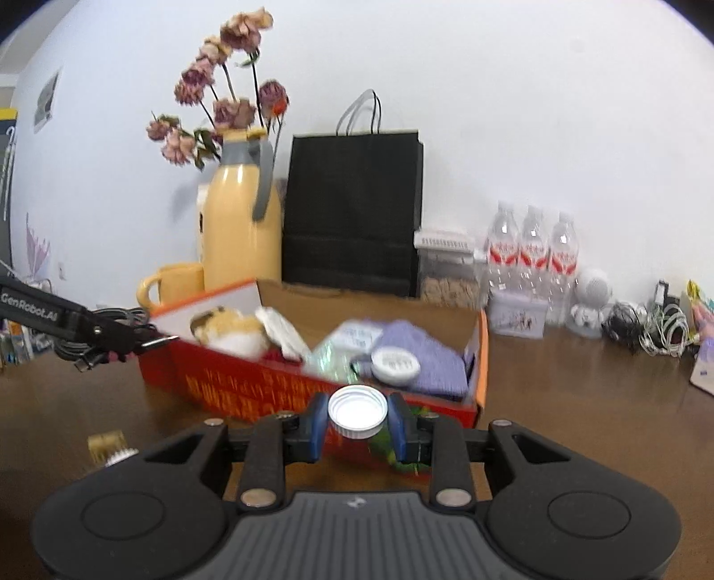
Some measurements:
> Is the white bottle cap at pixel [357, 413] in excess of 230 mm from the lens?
No
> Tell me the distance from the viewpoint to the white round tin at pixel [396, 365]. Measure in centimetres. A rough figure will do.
~27 cm
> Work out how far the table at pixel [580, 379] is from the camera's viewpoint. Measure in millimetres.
~365 mm
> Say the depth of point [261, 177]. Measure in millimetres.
~441 mm
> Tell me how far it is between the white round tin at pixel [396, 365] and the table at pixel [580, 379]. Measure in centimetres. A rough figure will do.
~29 cm
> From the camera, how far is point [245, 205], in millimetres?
~476 mm
